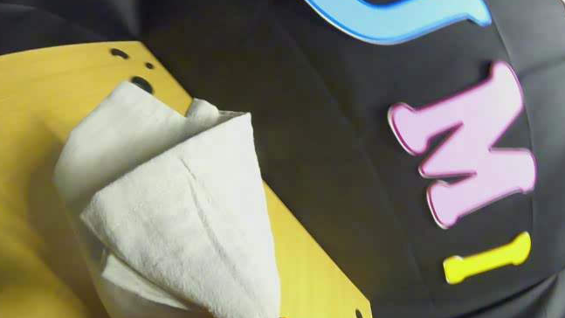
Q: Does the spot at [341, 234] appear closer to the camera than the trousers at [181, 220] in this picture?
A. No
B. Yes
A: A
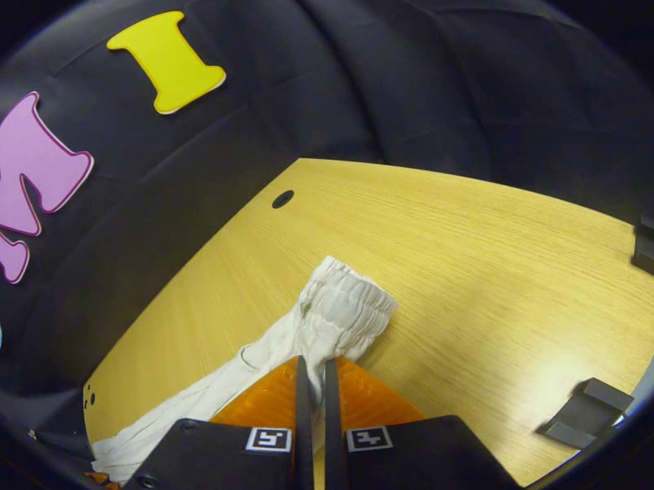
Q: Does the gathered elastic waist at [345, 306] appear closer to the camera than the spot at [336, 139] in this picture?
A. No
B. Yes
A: B
